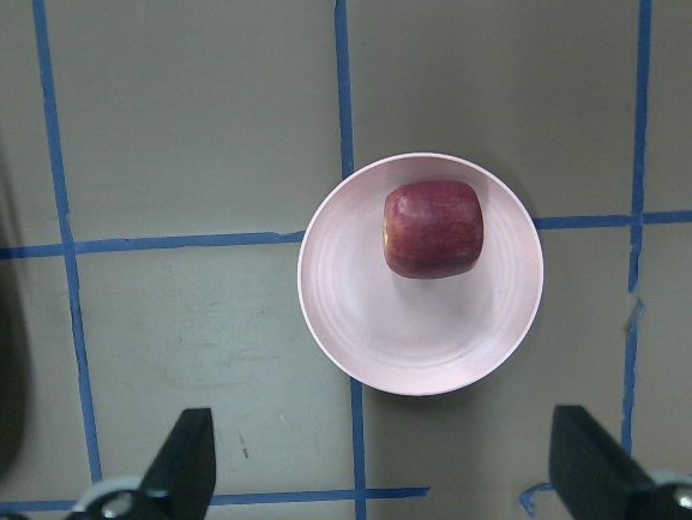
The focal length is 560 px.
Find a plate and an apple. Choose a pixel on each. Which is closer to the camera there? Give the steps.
Plate: at (404, 335), depth: about 47.8 cm
Apple: at (433, 219), depth: about 38.5 cm
Depths: 38.5 < 47.8
Closer: apple
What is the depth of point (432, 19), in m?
0.441
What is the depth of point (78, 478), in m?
0.508
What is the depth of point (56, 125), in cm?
45.6
